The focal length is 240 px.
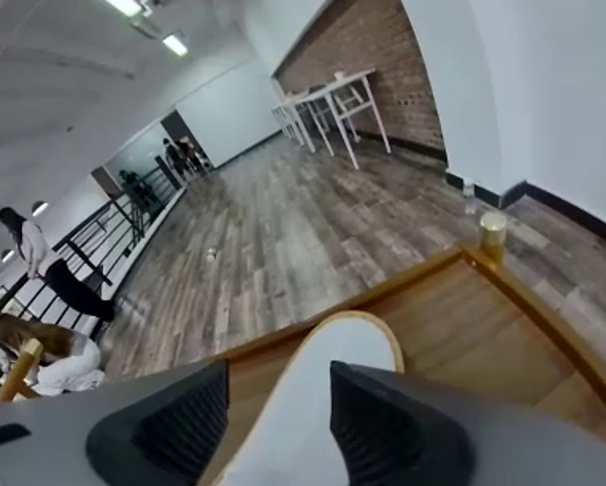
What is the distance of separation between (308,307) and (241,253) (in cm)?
91.2

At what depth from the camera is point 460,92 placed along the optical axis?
0.93 meters

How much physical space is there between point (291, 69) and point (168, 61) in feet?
8.83

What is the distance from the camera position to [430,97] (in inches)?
54.43

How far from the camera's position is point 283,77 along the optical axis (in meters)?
4.42

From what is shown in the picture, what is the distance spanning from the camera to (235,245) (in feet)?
6.66

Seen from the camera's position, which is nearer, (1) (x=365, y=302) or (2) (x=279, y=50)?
(1) (x=365, y=302)

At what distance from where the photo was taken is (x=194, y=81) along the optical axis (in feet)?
13.88

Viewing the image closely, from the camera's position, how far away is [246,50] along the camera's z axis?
14.064 ft

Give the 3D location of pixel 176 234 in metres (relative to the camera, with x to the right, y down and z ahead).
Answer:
(-1.835, -0.135, 3.215)

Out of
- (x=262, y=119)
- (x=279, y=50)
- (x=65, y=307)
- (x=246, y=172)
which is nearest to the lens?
(x=65, y=307)

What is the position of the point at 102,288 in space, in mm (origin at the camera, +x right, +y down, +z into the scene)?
(-2693, 606, 2567)

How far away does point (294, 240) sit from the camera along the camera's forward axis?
66.36 inches

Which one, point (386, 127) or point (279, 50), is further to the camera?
point (279, 50)

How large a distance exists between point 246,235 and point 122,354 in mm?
1447

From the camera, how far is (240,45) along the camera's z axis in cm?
421.2

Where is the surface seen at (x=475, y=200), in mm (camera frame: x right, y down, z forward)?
(951, -233, 1191)

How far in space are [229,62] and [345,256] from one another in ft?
17.14

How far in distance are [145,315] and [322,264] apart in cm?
164.8

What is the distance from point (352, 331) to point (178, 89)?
5821 mm

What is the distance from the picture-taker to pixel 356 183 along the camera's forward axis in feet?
6.36

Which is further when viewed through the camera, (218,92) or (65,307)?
(218,92)

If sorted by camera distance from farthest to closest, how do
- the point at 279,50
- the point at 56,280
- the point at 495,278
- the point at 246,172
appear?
the point at 246,172
the point at 279,50
the point at 56,280
the point at 495,278
